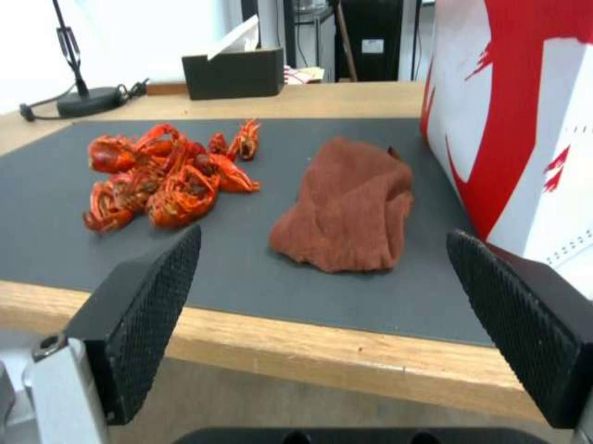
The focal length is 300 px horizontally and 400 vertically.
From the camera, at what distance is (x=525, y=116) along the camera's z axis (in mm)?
207

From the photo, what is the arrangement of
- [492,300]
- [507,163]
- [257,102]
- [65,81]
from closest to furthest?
1. [492,300]
2. [507,163]
3. [257,102]
4. [65,81]

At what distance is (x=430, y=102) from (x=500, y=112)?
139 mm

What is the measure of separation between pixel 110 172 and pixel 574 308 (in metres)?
0.43

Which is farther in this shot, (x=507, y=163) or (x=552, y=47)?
(x=507, y=163)

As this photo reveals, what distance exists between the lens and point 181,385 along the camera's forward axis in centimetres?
111.4

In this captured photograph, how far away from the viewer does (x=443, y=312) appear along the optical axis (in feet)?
0.73

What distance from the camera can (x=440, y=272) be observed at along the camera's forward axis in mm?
253

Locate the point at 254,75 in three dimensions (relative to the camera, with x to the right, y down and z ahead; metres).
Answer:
(-0.103, -0.269, 0.728)

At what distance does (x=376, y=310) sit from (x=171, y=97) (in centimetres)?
77.3

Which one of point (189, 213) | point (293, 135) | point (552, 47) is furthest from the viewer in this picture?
point (293, 135)

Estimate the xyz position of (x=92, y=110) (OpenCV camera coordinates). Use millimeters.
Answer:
(-504, -210, 735)

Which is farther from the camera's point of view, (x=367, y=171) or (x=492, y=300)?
(x=367, y=171)

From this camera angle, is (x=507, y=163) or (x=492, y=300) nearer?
(x=492, y=300)

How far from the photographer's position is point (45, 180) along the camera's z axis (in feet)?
1.50

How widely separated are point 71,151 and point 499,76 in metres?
0.65

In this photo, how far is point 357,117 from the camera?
1.905 ft

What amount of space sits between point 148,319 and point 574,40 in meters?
0.24

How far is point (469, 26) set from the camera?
0.859ft

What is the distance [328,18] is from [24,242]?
2484 mm

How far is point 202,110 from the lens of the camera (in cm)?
69.6

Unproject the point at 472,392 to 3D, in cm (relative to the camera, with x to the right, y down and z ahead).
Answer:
(11.0, 8.0, 18.8)

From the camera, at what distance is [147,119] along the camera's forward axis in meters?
0.66
